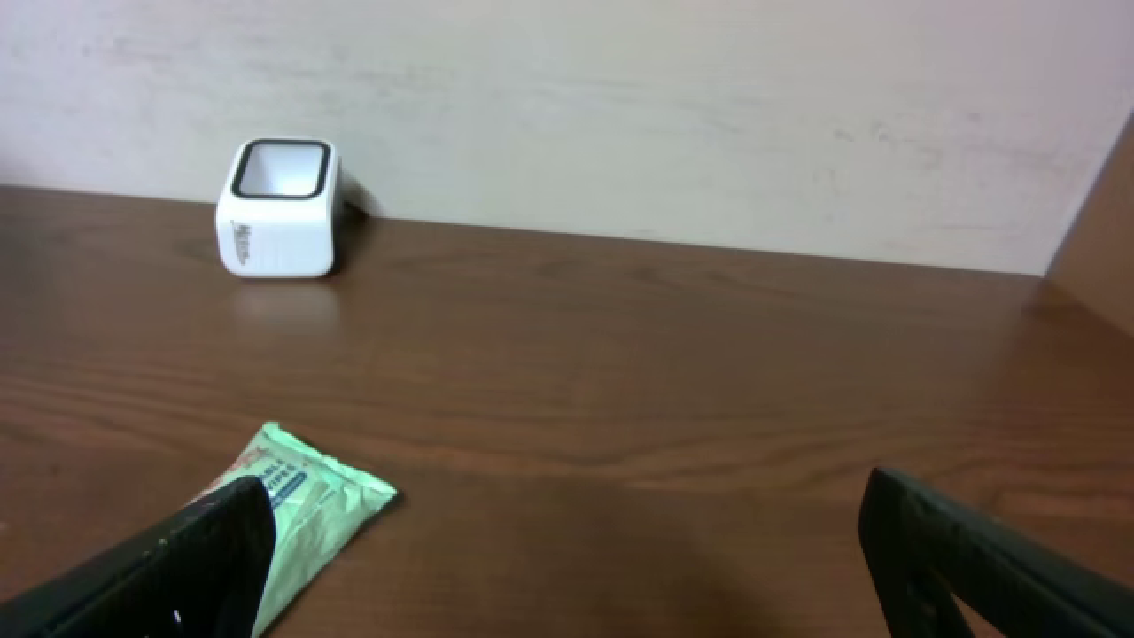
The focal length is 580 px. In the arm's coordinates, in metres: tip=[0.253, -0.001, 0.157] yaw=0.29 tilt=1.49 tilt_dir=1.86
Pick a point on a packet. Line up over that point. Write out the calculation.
Packet: pixel (325, 495)
Going straight down, the gripper lands: below the picture
Error right in the picture ≈ -0.100 m
Error up in the picture ≈ 0.121 m
Picture right, in the arm's axes = (cos(yaw), sin(yaw)) = (cos(0.29), sin(0.29)) = (0.958, 0.286)
Picture up, in the arm's axes = (-sin(yaw), cos(yaw)) = (-0.286, 0.958)
Move = error right * picture right + error up * picture up = -0.100 * (0.958, 0.286) + 0.121 * (-0.286, 0.958) = (-0.130, 0.087) m
Goal = tip + move = (0.253, -0.001) + (-0.130, 0.087) = (0.123, 0.086) m
Length of the move = sqrt((-0.130)^2 + 0.087^2) = 0.156 m
Lined up already (within 0.02 m)? 0.156 >= 0.02, so no
